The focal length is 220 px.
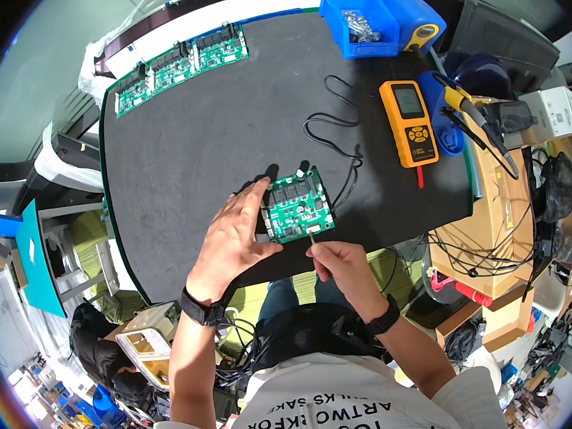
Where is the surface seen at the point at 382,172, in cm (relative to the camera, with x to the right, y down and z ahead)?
(15.0, -6.6, 31.8)

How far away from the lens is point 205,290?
0.738ft

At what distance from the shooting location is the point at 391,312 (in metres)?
0.26

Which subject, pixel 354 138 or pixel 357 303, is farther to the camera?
pixel 354 138

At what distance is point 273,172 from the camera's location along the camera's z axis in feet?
1.05

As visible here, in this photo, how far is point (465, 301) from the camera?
2.353ft

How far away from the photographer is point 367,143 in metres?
0.31

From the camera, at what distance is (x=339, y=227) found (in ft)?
1.10

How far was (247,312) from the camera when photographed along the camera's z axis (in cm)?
120.7

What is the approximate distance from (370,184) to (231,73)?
29.3cm

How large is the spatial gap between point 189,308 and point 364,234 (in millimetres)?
273

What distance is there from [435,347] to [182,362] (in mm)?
355

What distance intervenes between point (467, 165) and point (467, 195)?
61mm

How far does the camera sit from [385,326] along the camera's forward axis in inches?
9.78

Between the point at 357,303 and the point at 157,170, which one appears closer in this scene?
the point at 357,303

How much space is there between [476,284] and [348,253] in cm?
53.1

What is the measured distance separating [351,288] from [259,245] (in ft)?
0.43

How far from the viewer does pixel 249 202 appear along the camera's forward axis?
0.26 meters

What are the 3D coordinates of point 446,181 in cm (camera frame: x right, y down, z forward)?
(28.5, -6.1, 31.3)

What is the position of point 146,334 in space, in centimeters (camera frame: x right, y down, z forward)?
(-57.8, 48.1, 66.4)
